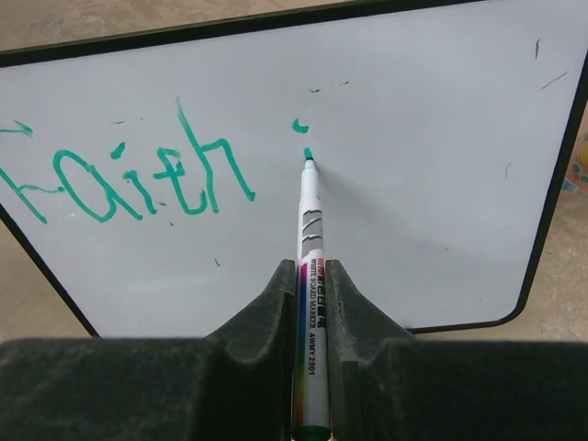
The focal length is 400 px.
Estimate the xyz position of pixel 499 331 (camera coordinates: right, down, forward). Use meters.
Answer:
(0.156, 0.084, 0.292)

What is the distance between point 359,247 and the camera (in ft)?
0.745

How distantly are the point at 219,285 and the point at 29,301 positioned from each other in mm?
207

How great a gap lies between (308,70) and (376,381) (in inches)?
5.79

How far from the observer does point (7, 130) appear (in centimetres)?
19.1

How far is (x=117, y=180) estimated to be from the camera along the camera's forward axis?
0.206 metres

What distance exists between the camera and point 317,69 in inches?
6.55

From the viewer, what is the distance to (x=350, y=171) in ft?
0.643

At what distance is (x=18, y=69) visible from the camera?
0.569 ft

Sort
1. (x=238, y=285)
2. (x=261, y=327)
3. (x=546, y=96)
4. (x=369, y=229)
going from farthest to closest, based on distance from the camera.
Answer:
(x=238, y=285), (x=369, y=229), (x=546, y=96), (x=261, y=327)

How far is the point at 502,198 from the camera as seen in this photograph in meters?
0.202

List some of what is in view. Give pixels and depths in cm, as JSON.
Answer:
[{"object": "white marker", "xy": [312, 230], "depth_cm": 15.6}]

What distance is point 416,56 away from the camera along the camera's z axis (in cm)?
16.0

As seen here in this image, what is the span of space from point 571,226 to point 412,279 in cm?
16.1

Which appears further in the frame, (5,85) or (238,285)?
(238,285)

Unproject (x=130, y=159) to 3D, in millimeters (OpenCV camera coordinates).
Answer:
(-79, -29, 198)

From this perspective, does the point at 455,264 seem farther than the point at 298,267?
Yes

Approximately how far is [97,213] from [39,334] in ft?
0.626
